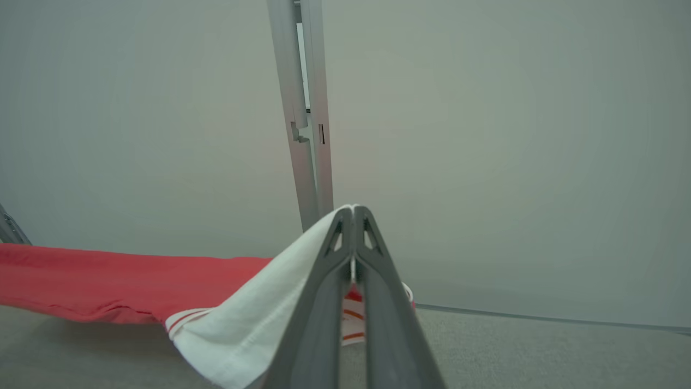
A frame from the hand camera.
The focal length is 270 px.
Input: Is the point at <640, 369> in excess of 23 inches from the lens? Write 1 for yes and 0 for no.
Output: 0
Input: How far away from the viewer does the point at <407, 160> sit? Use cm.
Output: 46.4 centimeters.
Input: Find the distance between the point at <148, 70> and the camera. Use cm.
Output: 46.8 centimeters.
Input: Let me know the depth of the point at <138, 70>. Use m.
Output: 0.472 meters.
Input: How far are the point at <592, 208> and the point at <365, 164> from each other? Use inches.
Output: 15.6 inches.
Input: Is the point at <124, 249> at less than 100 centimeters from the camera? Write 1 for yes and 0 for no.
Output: 1
